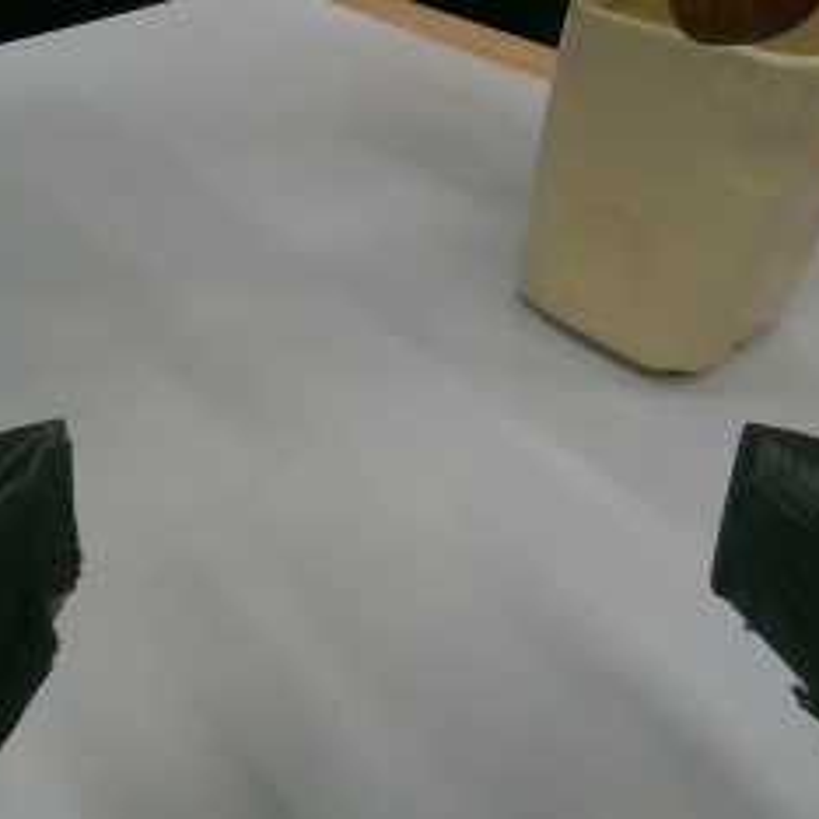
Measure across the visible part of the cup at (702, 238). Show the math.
True size ≈ 10.0 cm
Opposite edges: (675, 370), (742, 48)
Size in pixels = √((742 - 675)² + (370 - 48)²) = 329 px
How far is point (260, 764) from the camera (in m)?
0.174
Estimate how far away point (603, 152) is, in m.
0.231
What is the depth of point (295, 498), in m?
0.230
